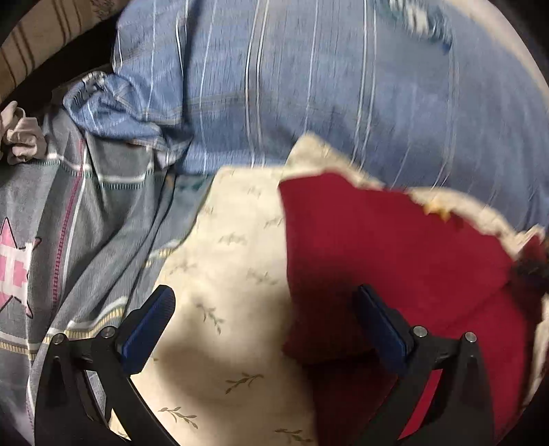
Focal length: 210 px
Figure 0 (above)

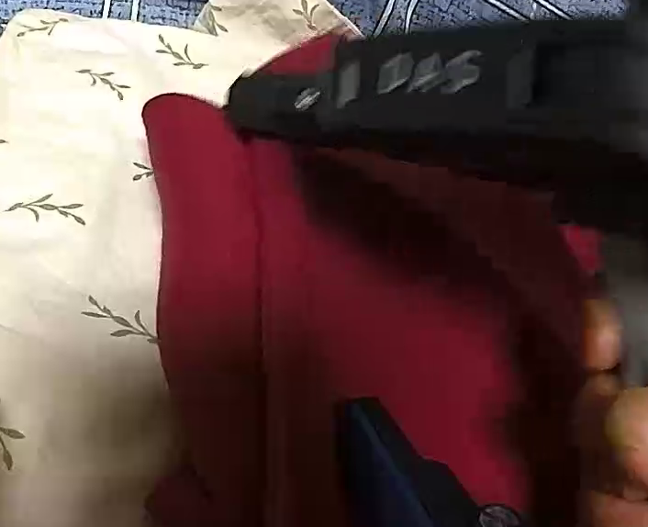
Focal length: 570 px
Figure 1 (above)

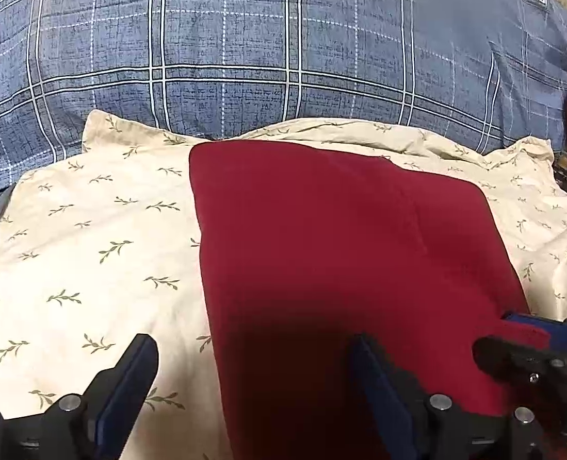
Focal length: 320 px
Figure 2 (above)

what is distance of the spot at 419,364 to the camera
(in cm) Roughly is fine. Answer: 12 centimeters.
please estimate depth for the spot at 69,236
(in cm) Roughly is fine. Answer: 21 centimeters.
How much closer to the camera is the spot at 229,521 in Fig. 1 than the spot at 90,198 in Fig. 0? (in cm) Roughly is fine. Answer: 4 centimeters.
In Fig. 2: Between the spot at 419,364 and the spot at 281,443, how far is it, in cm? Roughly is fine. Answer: 7 centimeters.
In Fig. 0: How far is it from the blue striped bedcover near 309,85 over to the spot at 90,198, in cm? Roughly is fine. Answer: 25 centimeters.
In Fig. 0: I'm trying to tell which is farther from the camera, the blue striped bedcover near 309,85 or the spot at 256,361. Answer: The blue striped bedcover near 309,85.
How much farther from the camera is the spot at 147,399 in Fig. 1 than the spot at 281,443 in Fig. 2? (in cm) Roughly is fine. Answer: 3 centimeters.
